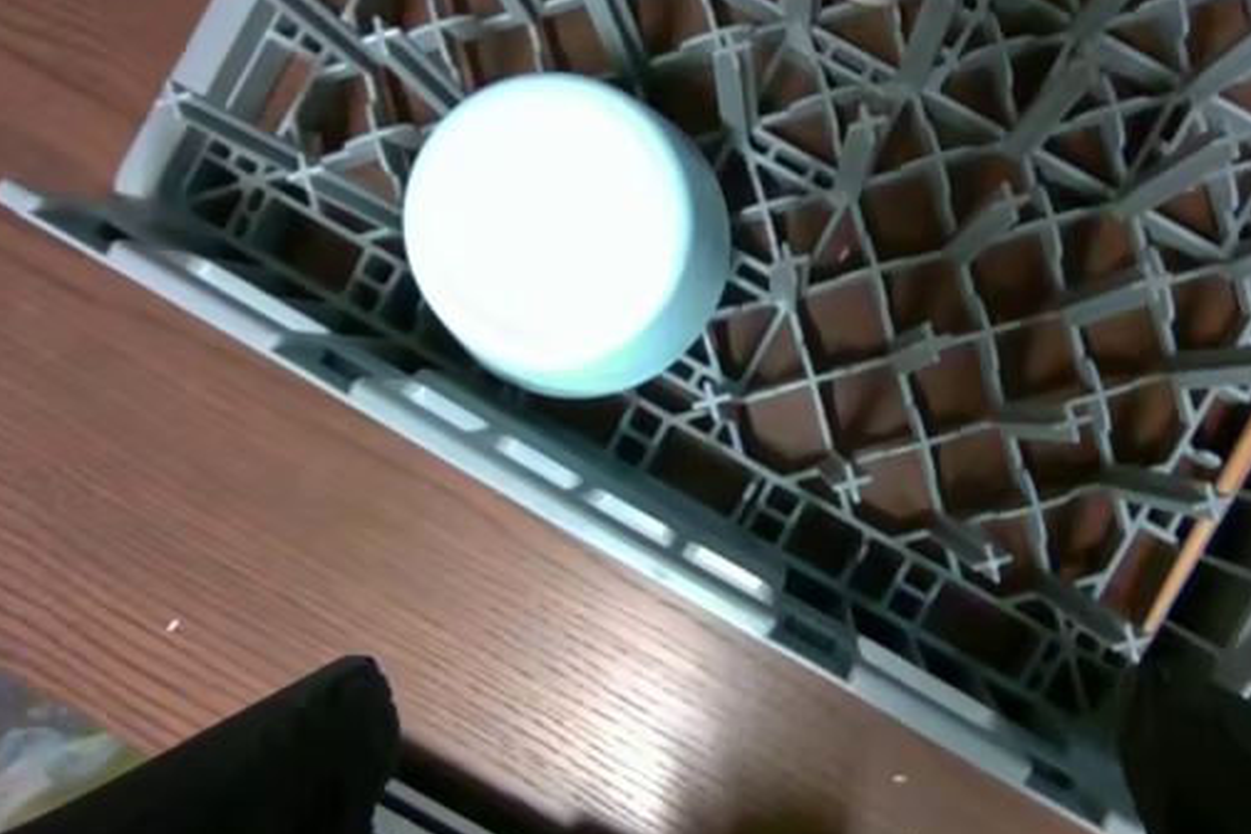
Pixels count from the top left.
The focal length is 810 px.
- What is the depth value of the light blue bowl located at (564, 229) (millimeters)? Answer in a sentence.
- The light blue bowl located at (564, 229) sits about 266 mm away.
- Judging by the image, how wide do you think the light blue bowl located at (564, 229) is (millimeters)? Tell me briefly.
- Around 111 mm, I'd say.
